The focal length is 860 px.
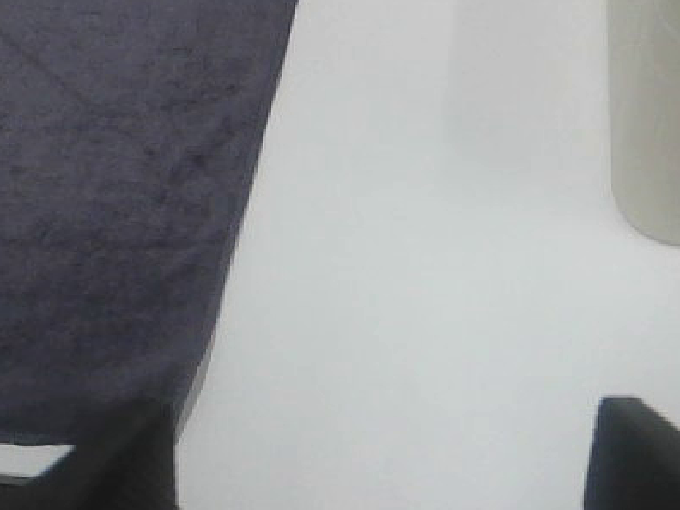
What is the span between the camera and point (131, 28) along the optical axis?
501 mm

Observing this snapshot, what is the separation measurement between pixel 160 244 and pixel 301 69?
129 millimetres

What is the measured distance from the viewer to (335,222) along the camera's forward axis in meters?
0.423

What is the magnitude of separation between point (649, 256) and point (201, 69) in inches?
10.19

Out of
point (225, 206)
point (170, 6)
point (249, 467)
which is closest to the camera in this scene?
point (249, 467)

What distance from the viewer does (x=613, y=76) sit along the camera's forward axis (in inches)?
16.96

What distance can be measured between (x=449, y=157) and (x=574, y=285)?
0.094m

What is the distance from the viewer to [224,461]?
36.6 centimetres

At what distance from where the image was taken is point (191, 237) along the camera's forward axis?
0.424 meters

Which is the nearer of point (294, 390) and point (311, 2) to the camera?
point (294, 390)

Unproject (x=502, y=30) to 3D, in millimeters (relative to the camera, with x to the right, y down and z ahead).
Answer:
(92, -127, 480)

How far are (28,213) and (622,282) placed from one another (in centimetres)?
29.1

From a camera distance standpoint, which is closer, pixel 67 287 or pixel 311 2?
pixel 67 287

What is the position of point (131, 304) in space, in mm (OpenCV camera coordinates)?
(-97, 23, 406)

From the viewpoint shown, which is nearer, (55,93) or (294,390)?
(294,390)

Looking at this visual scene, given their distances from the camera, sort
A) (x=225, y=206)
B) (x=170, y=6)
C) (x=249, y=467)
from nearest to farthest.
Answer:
(x=249, y=467)
(x=225, y=206)
(x=170, y=6)

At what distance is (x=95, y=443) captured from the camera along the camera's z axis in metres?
0.102

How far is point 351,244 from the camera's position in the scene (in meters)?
0.416

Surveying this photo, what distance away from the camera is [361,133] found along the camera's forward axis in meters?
0.450

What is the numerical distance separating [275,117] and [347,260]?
0.098 m

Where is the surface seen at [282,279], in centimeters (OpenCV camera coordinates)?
(-2.7, 1.1, 40.9)

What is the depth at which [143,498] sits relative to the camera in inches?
4.18

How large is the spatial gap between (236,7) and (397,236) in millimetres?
184
